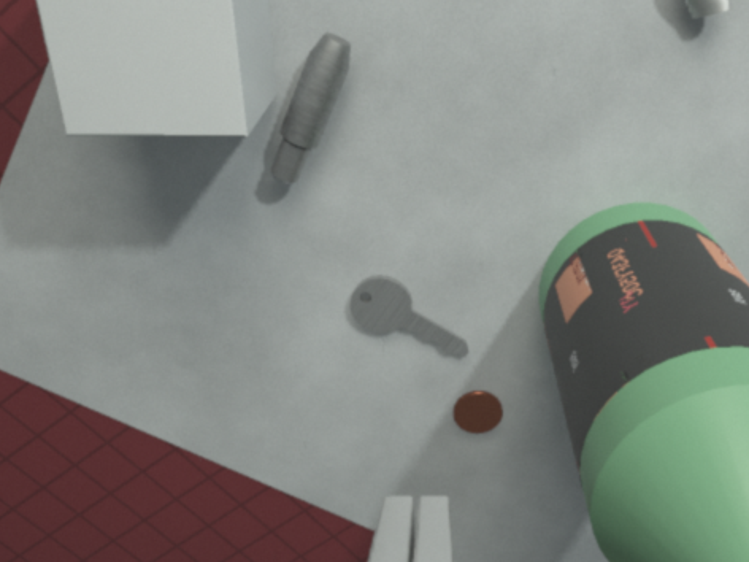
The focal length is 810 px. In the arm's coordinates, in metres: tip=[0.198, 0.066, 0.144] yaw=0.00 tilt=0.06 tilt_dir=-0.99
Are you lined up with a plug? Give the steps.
Plug: at (311, 105)
Where the gripper would land: (423, 270)
Offset right in the picture ≈ -0.030 m
Offset up in the picture ≈ 0.059 m
Picture right, in the arm's axes = (cos(yaw), sin(yaw)) = (cos(0.00), sin(0.00)) = (1.000, 0.000)
Picture up, in the arm's axes = (-sin(yaw), cos(yaw)) = (0.000, 1.000)
Move = offset right × picture right + offset up × picture up = -0.030 × (1.000, 0.000) + 0.059 × (0.000, 1.000) = (-0.030, 0.059) m
Target = tip + move = (0.198, 0.066) + (-0.030, 0.059) = (0.168, 0.125) m
Distance to move = √((-0.030)² + 0.059²) = 0.066 m
Lined up (within 0.02 m)? 0.066 ≥ 0.02, so no
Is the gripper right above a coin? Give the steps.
Coin: at (478, 411)
Where the gripper would land: (423, 270)
Offset right in the picture ≈ 0.019 m
Offset up in the picture ≈ -0.057 m
Picture right, in the arm's axes = (cos(yaw), sin(yaw)) = (cos(0.00), sin(0.00)) = (1.000, 0.000)
Picture up, in the arm's axes = (-sin(yaw), cos(yaw)) = (0.000, 1.000)
Move = offset right × picture right + offset up × picture up = 0.019 × (1.000, 0.000) + (-0.057) × (0.000, 1.000) = (0.019, -0.057) m
Target = tip + move = (0.198, 0.066) + (0.019, -0.057) = (0.217, 0.009) m
Distance to move = √(0.019² + (-0.057)²) = 0.060 m
Lined up (within 0.02 m)? 0.060 ≥ 0.02, so no
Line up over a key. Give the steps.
Key: at (399, 313)
Where the gripper would land: (423, 270)
Offset right in the picture ≈ -0.009 m
Offset up in the picture ≈ -0.015 m
Picture right, in the arm's axes = (cos(yaw), sin(yaw)) = (cos(0.00), sin(0.00)) = (1.000, 0.000)
Picture up, in the arm's axes = (-sin(yaw), cos(yaw)) = (0.000, 1.000)
Move = offset right × picture right + offset up × picture up = -0.009 × (1.000, 0.000) + (-0.015) × (0.000, 1.000) = (-0.009, -0.015) m
Target = tip + move = (0.198, 0.066) + (-0.009, -0.015) = (0.189, 0.051) m
Distance to move = √((-0.009)² + (-0.015)²) = 0.017 m
Lined up before the move (within 0.02 m)? 0.017 < 0.02, so yes
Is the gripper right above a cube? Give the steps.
Cube: at (156, 29)
Where the gripper would land: (423, 270)
Offset right in the picture ≈ -0.060 m
Offset up in the picture ≈ 0.086 m
Picture right, in the arm's axes = (cos(yaw), sin(yaw)) = (cos(0.00), sin(0.00)) = (1.000, 0.000)
Picture up, in the arm's axes = (-sin(yaw), cos(yaw)) = (0.000, 1.000)
Move = offset right × picture right + offset up × picture up = -0.060 × (1.000, 0.000) + 0.086 × (0.000, 1.000) = (-0.060, 0.086) m
Target = tip + move = (0.198, 0.066) + (-0.060, 0.086) = (0.138, 0.152) m
Distance to move = √((-0.060)² + 0.086²) = 0.105 m
Lined up (within 0.02 m)? 0.105 ≥ 0.02, so no
